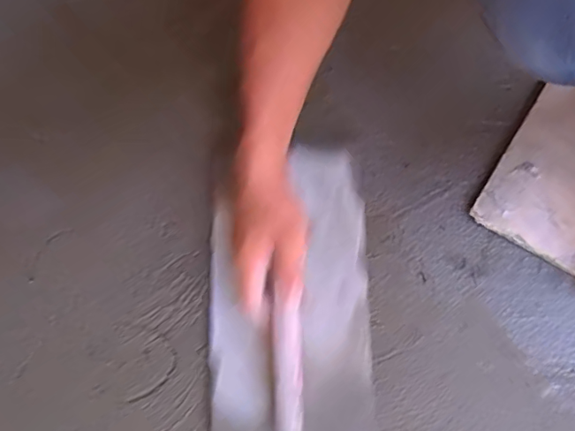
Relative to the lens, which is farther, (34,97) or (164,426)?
(34,97)

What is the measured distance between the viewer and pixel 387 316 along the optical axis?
1.641ft

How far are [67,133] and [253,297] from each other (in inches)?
18.28

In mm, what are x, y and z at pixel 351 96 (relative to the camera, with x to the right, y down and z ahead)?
(75, -137, 592)

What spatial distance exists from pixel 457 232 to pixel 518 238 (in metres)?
0.06

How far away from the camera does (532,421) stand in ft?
1.46

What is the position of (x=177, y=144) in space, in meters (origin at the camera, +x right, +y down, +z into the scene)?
(-0.126, -0.082, 0.615)

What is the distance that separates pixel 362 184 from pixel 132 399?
316 mm

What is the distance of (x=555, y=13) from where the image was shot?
27.7 centimetres

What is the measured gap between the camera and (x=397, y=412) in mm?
466

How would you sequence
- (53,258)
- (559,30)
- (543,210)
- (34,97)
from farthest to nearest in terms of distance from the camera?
1. (34,97)
2. (53,258)
3. (543,210)
4. (559,30)

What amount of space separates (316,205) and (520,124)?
24.9cm

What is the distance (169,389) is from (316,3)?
1.230ft

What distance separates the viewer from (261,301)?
467 mm

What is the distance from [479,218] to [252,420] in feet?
0.99

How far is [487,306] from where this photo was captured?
49.2 centimetres

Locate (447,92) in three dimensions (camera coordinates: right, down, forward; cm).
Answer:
(19.0, -14.6, 59.8)

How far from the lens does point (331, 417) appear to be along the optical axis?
1.540 ft

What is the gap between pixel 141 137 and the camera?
61.6cm

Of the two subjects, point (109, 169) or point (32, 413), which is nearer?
point (32, 413)

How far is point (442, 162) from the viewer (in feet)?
1.84

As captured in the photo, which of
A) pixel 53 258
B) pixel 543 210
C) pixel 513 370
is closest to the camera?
pixel 513 370
